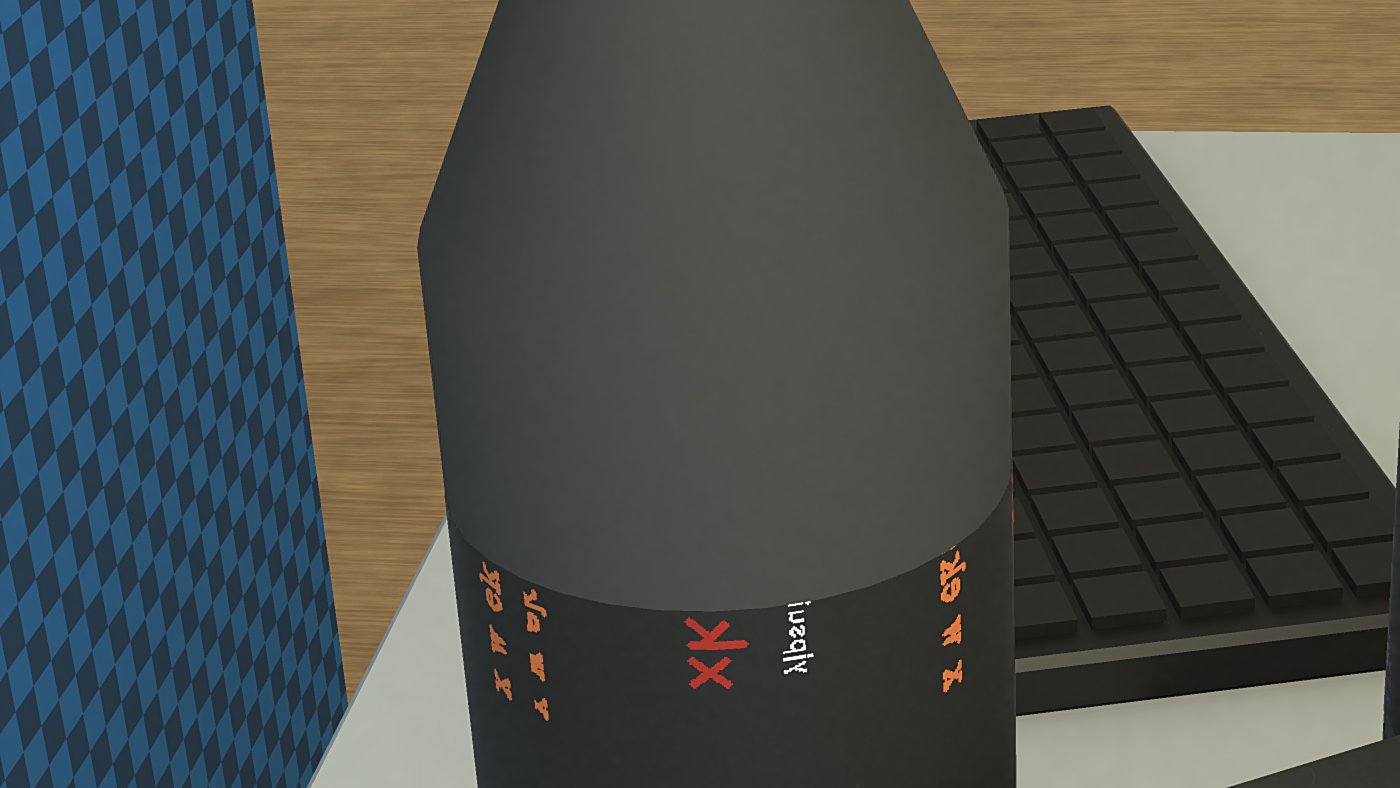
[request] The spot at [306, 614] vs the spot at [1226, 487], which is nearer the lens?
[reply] the spot at [1226, 487]
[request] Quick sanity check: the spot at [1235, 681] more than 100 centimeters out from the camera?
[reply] no
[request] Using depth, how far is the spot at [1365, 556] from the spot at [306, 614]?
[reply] 47.6 centimeters
